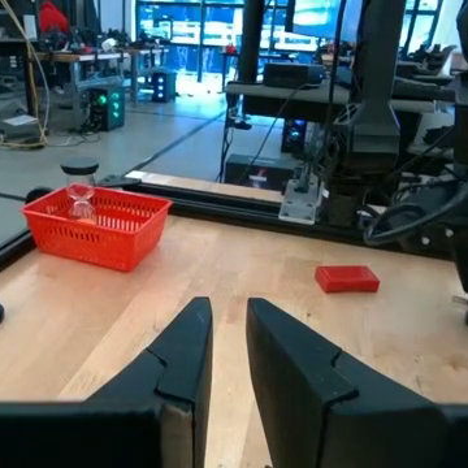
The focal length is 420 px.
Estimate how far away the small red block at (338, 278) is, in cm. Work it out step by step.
Real size ≈ 6.7 cm
Edge pixels: (316, 278), (377, 278)
Size in pixels = 377 - 316 = 61 px
Distance from the camera = focal length × real size / size in pixels = 420 × 6.7 / 61 = 46.1 cm
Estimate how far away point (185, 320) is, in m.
0.091
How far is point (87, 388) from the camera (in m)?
0.323
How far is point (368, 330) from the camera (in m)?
0.405
